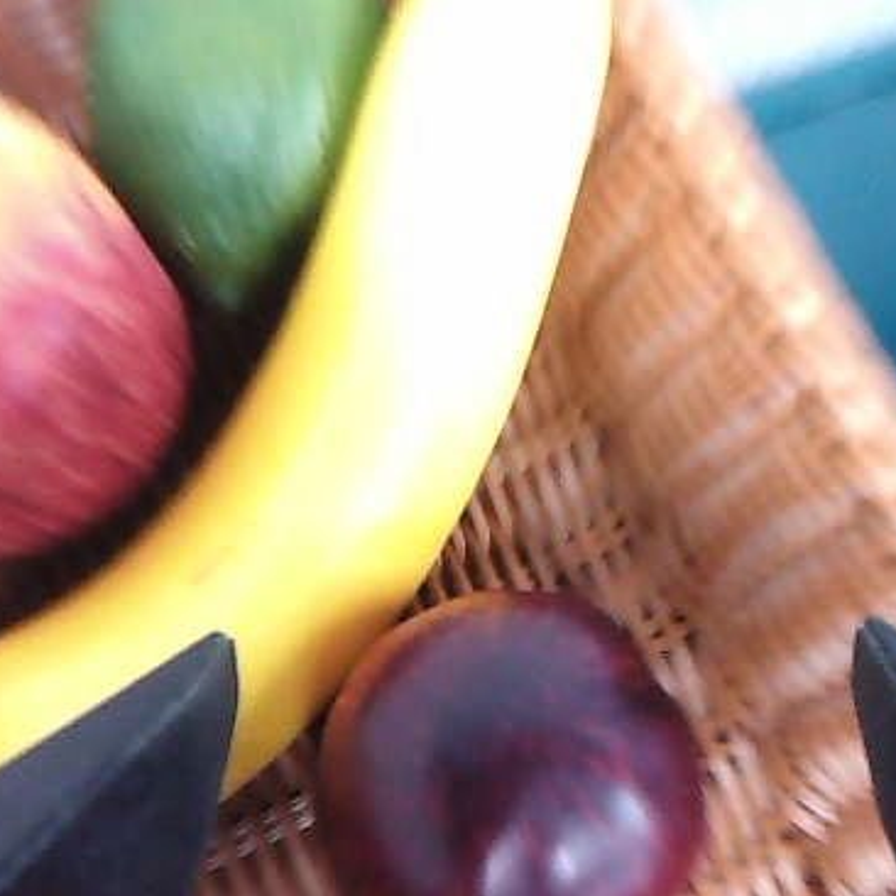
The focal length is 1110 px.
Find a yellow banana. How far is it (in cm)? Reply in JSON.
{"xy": [385, 365], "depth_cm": 18.6}
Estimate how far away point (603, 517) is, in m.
0.23
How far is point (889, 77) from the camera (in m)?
0.29
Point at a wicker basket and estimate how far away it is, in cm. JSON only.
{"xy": [728, 439], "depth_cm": 20.5}
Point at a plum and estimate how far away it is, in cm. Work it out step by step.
Position in the image: (510, 782)
Edges: (317, 784), (701, 784)
Size in pixels = 701 - 317 = 384 px
Real size ≈ 5.7 cm
Depth = focal length · real size / size in pixels = 1110 · 5.7 / 384 = 16.5 cm
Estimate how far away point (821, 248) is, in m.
0.27
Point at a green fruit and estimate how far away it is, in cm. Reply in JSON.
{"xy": [224, 47], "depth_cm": 19.9}
